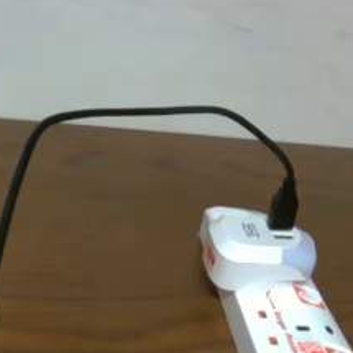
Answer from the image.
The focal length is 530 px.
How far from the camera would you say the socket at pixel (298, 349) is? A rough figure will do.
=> 314 mm
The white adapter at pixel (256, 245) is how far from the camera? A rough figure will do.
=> 343 mm
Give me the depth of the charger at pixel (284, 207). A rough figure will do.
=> 357 mm
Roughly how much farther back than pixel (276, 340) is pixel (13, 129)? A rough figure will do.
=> 262 mm
